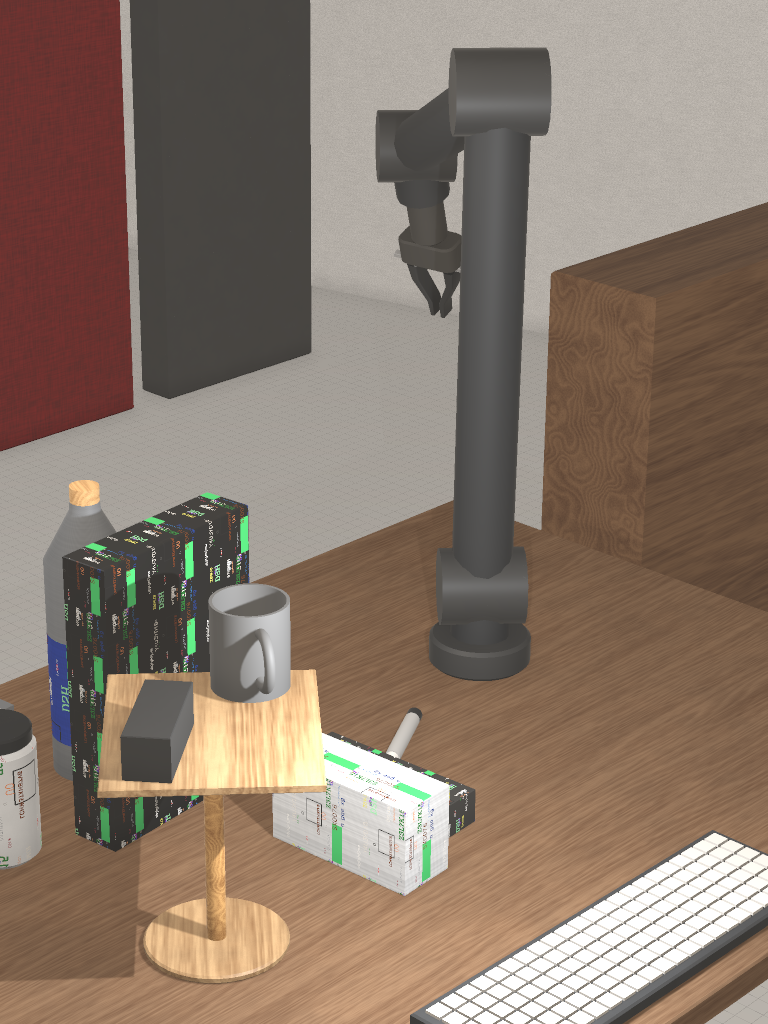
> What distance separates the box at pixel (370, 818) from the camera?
7.3 feet.
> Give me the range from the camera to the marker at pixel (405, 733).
8.1 feet.
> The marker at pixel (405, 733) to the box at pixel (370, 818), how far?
0.9 feet.
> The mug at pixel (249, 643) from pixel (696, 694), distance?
2.3 feet.
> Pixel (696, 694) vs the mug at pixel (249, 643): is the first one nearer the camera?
Nope.
